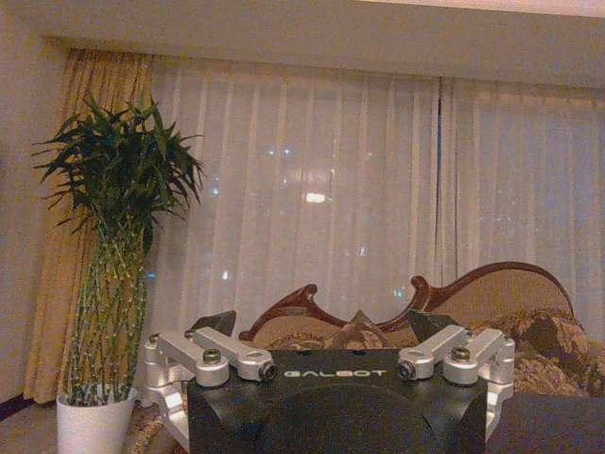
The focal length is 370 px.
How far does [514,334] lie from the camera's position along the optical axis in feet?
5.386

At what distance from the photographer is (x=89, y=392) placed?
5.742 feet

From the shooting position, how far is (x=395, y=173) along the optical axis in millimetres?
2642

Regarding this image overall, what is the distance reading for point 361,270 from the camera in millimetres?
2581

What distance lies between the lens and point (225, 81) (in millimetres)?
2681

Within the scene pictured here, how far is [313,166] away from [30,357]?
2.186 m

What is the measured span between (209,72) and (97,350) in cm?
196.3

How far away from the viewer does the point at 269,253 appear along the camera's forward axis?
2.578 m

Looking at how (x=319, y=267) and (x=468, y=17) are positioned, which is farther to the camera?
(x=319, y=267)

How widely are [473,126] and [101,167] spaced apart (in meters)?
2.444

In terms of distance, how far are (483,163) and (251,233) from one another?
1739 millimetres

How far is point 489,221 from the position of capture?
8.692 ft

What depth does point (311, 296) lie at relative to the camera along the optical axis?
6.447ft

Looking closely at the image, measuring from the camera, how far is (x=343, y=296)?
100.94 inches

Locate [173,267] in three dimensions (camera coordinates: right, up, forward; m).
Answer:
(-0.892, -0.240, 2.552)

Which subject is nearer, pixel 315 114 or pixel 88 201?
pixel 88 201

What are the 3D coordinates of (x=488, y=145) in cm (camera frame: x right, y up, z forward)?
(134.5, 63.4, 270.7)

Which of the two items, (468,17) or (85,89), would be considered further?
(85,89)

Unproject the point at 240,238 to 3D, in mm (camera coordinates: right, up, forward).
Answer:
(-436, -46, 2582)

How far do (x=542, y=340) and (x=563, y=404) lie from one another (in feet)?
4.019

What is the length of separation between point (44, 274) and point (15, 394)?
74.6cm
